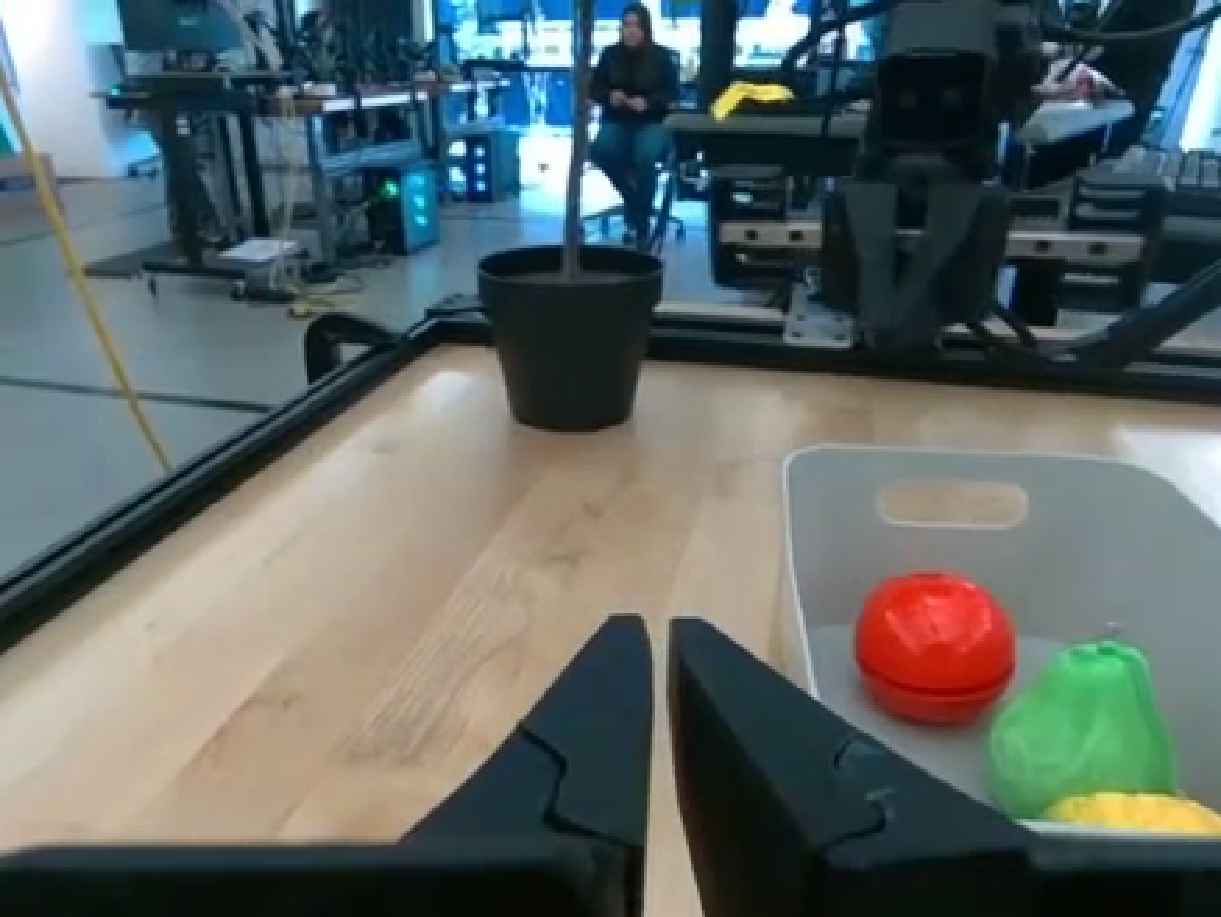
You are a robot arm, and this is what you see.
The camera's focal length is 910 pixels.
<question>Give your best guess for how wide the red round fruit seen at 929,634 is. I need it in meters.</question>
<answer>Maybe 0.051 meters.</answer>
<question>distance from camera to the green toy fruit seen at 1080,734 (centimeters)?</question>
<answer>Estimated at 25.2 centimeters.</answer>
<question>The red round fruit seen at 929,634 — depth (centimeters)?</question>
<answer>Maybe 30.6 centimeters.</answer>
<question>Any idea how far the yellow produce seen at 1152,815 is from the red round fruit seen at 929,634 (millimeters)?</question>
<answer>About 92 millimeters, straight-line.</answer>
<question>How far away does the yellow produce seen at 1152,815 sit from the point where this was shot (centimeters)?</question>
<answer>22.4 centimeters or so.</answer>
